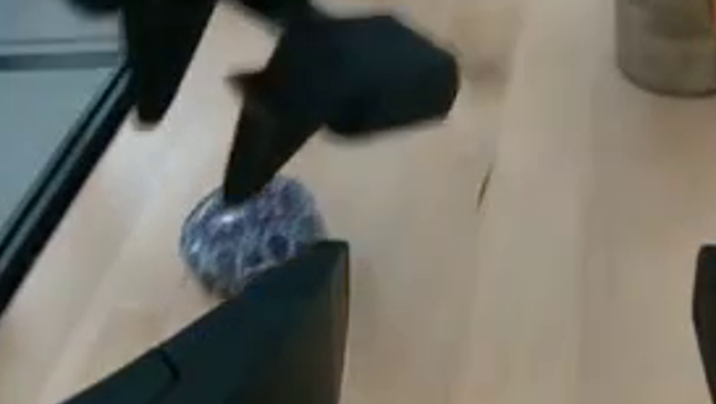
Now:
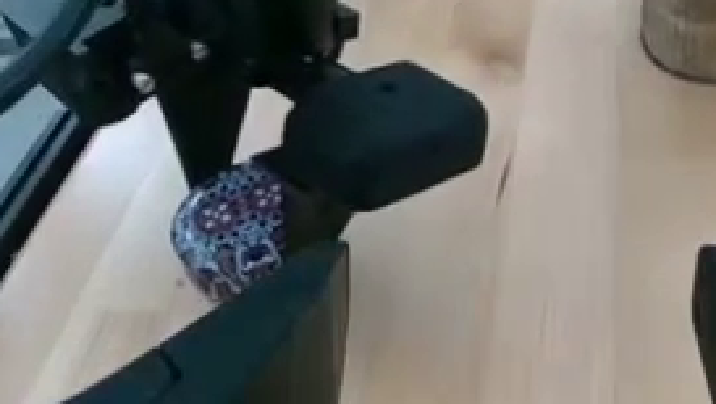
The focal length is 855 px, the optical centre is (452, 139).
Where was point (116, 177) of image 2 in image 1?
[129, 185]
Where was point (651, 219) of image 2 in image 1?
[619, 224]
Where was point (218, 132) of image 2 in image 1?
moved
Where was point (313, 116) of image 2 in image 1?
moved
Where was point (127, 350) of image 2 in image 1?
[134, 346]
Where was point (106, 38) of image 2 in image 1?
moved
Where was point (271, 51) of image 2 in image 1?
moved
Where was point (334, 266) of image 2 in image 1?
on the gripper
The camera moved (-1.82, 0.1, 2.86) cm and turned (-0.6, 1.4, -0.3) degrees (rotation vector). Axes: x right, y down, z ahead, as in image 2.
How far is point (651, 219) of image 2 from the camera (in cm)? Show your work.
Match in image 1: (619, 224)
Lens distortion: small
Without the rotation = (619, 224) rotated by (0.6, -1.4, 0.3) degrees = (597, 215)
Shift in x = 597 - 651 = -54 px
Pixels from centre = 597 - 452 = 145 px
Depth = (focal length * move right - pixels from centre * move ahead) / shift = (855 * (-1.82) - 145 * 2.86) / (-54) = (-1556.1 - 414.7) / (-54) = -1970.8 / (-54) = 36.5 cm
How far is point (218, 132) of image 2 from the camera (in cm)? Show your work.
Match in image 1: it moved, so can't triangulate
Estimated depth ~ 33.4 cm
